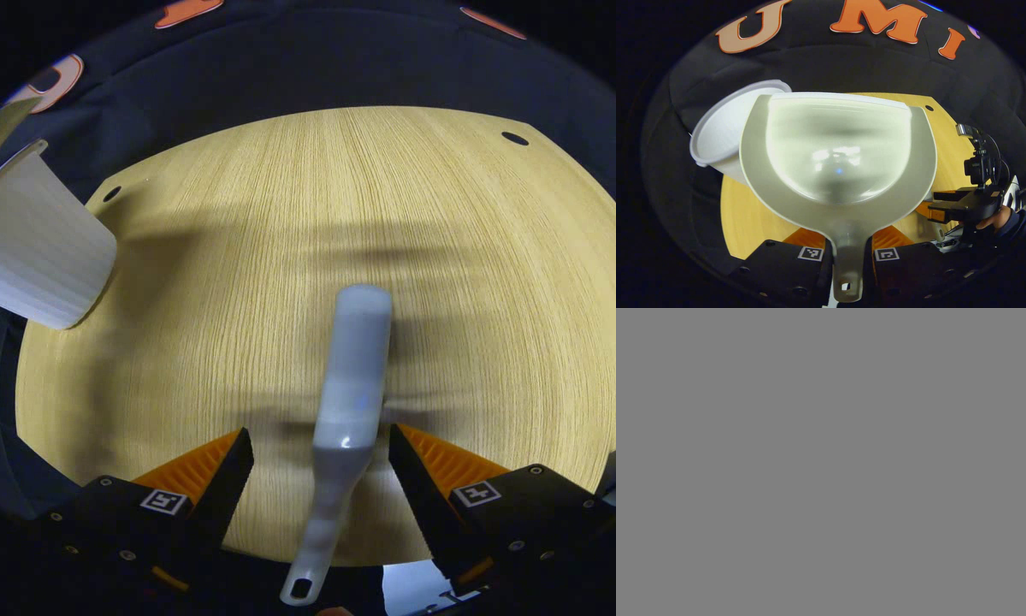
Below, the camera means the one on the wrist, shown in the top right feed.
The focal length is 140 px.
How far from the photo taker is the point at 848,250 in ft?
0.23

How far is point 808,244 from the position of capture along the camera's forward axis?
0.08 m

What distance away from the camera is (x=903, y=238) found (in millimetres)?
67

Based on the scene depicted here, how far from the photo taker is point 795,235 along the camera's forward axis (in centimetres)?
8.7

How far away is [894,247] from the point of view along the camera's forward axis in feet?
0.18

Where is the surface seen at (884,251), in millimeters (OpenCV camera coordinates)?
(34, 67, 55)

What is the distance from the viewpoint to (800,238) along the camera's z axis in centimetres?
8.4

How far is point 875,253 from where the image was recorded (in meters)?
0.06

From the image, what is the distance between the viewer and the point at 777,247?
0.07 metres

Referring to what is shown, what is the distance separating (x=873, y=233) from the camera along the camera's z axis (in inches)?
3.20
